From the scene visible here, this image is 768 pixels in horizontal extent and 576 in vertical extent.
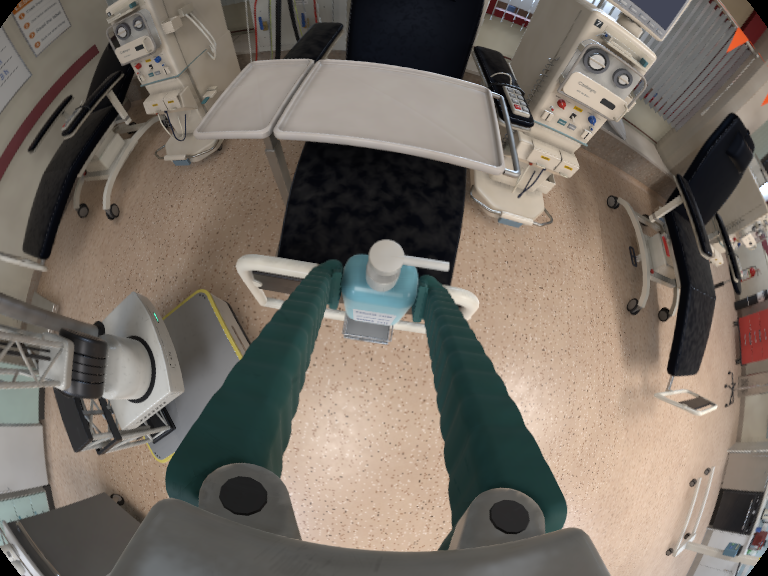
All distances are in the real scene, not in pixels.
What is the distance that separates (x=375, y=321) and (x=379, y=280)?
124 mm

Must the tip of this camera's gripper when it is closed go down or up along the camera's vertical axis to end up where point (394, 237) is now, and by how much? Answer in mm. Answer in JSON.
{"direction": "up", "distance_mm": 141}

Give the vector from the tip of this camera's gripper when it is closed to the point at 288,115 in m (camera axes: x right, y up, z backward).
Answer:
(-0.208, 0.389, -0.216)

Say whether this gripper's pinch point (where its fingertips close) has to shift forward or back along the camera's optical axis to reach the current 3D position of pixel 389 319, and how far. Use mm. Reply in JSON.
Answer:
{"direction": "forward", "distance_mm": 24}

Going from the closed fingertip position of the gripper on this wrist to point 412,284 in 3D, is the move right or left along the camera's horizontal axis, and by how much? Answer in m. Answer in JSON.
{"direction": "right", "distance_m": 0.034}

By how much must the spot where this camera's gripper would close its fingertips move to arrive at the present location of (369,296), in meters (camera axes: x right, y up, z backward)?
(-0.007, -0.006, 0.041)

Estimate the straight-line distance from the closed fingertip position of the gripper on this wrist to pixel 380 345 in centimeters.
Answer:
98.6

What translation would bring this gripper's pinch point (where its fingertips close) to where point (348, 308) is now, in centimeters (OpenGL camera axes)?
(-3.4, -2.1, -0.9)

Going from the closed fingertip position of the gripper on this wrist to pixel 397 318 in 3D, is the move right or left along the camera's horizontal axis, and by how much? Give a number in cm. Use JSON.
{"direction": "right", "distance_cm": 2.2}

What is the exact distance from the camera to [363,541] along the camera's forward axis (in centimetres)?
95.7

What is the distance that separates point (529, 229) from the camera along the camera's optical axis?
1530 mm

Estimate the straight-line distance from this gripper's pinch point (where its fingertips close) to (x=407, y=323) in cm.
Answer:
48.1

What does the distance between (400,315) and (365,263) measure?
77 mm

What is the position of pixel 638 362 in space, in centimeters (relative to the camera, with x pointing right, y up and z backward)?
(181.1, -53.0, -135.3)

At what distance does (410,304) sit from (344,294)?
6.5 cm

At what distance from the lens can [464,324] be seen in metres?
0.18

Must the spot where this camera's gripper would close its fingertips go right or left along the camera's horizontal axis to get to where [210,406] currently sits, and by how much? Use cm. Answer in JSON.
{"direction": "left", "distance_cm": 4.2}

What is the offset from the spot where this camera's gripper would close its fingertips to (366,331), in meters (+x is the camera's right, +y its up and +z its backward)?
(-0.029, -0.086, -0.257)

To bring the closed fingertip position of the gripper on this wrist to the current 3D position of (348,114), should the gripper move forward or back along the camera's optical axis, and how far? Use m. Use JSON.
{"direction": "forward", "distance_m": 0.233}

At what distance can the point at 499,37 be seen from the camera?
140.0cm
